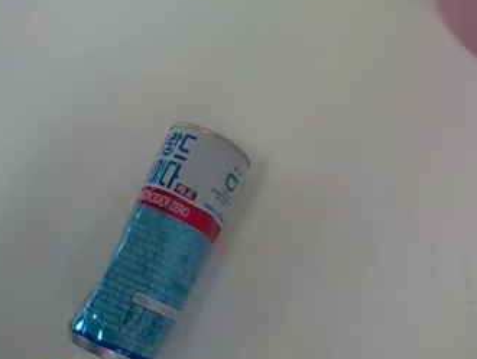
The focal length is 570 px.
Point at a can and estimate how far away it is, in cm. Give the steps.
Location: (194, 184)
Endpoints: (103, 358), (219, 135)
Size in pixels = √((219 - 103)² + (358 - 135)²) = 251 px
Actual size ≈ 13.2 cm
Depth = focal length · actual size / size in pixels = 570 · 13.2 / 251 = 30.0 cm
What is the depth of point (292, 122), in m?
0.364
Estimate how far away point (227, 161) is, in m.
0.314
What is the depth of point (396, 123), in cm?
35.4
